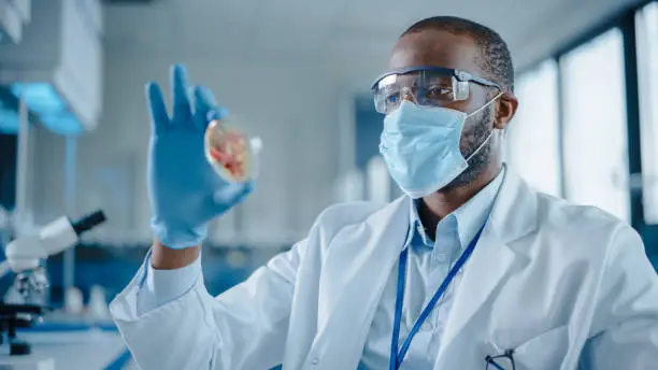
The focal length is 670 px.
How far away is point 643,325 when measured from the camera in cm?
121

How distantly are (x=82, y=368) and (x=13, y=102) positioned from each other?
1893mm

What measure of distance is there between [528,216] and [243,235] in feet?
16.0

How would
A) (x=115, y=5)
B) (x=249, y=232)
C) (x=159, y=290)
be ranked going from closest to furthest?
(x=159, y=290) → (x=115, y=5) → (x=249, y=232)

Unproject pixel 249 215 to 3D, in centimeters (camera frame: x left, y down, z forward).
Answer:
(73, 28, 623)

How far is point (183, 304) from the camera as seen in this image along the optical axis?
1.28 meters

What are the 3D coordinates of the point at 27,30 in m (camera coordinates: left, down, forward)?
(1.15, -0.59, 2.55)

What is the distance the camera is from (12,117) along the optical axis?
297 cm

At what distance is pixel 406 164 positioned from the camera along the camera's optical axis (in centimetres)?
151

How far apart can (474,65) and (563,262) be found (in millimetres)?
483

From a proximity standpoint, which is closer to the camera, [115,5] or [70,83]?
[70,83]

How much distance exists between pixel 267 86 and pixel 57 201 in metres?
2.17

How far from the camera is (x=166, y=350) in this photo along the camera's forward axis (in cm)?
130

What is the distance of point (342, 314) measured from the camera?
1.44 meters

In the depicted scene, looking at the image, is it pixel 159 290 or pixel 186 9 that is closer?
pixel 159 290

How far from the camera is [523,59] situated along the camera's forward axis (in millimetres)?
5820

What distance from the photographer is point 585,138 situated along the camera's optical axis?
4695 mm

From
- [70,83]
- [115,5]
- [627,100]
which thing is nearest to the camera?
[70,83]

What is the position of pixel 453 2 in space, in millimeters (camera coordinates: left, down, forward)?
(-893, -1310, 4816)

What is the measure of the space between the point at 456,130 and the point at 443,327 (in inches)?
17.4

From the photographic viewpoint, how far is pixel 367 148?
22.1ft

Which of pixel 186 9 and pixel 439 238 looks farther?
pixel 186 9

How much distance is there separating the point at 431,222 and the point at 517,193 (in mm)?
204
